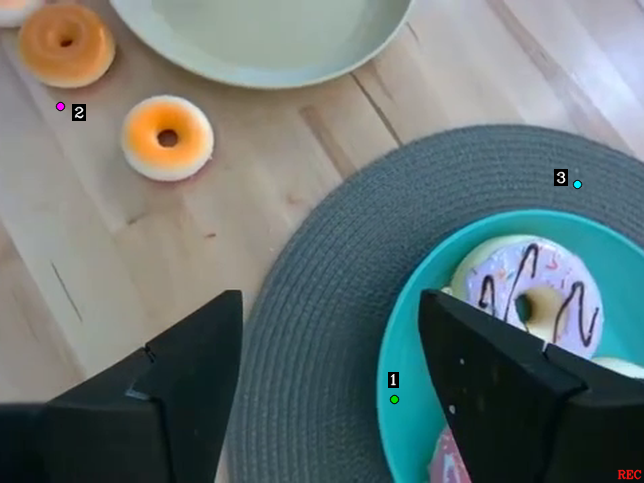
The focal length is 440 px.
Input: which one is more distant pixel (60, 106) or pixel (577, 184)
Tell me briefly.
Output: That would be pixel (577, 184).
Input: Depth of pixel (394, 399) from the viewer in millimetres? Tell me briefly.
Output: Its depth is about 229 mm.
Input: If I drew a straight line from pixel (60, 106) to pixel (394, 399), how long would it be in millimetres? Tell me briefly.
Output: approx 247 mm
